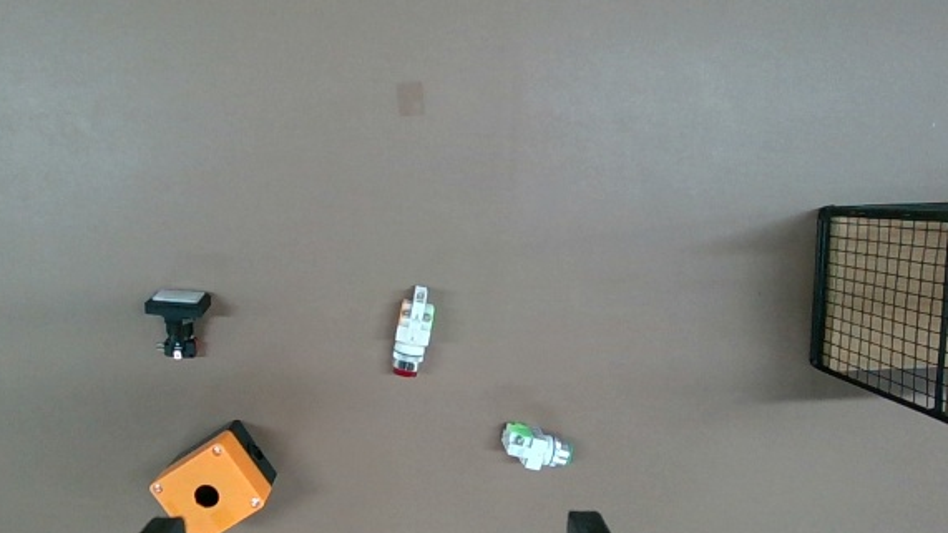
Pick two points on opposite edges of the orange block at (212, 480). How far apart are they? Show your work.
Real size ≈ 7.5 cm
Edge pixels: (191, 451), (240, 520)
Size in pixels = √((240 - 191)² + (520 - 451)²) = 85 px
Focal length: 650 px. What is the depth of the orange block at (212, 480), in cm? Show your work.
Depth = focal length · real size / size in pixels = 650 · 7.5 / 85 = 57.4 cm
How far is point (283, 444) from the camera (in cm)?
62.7
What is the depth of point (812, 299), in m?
0.621
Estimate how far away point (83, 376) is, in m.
0.611
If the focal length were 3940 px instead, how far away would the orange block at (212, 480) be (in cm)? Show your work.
Depth = focal length · real size / size in pixels = 3940 · 7.5 / 85 = 347.6 cm
